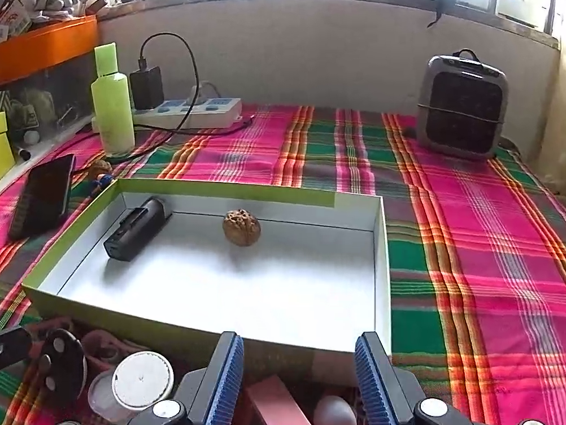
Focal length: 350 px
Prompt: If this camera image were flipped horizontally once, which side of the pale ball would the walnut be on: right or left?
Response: right

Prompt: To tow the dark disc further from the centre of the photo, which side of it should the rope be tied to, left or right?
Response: left

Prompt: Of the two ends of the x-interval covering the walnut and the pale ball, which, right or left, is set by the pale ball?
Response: right

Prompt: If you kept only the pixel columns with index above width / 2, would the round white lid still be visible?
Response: no

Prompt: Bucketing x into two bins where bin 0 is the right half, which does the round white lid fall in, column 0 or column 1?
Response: column 1

